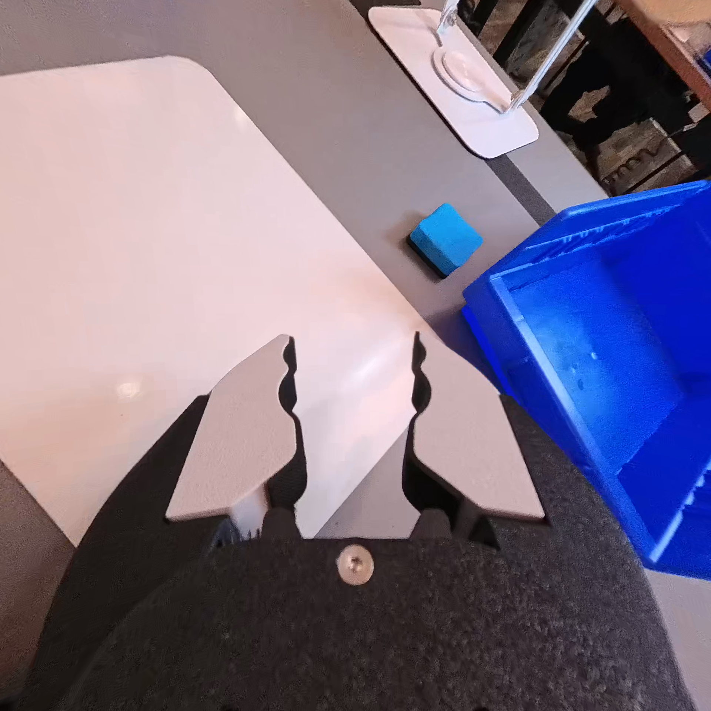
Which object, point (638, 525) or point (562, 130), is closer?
point (638, 525)

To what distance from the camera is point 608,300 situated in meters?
0.336

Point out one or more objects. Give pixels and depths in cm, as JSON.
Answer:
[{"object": "blank whiteboard", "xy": [154, 230], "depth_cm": 18.2}, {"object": "blue eraser", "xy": [446, 238], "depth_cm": 24.7}, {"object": "bench", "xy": [346, 96], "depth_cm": 28.9}]

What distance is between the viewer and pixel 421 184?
0.948 ft

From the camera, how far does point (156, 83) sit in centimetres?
21.5

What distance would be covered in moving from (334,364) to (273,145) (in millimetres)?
185

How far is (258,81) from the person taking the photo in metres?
0.253

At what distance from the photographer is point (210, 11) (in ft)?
0.849

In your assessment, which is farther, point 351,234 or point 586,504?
point 351,234

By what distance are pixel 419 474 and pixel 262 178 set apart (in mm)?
237

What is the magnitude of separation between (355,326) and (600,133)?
2.183m

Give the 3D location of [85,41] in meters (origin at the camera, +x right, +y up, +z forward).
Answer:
(-0.187, 0.217, 0.206)

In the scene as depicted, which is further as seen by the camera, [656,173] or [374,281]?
[656,173]

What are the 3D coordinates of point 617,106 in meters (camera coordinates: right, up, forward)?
(1.254, 1.195, 1.430)

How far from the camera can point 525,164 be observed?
0.373 metres

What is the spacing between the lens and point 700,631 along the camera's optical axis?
0.240 m

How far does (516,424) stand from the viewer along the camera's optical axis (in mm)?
81

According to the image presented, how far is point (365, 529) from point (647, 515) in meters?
0.198
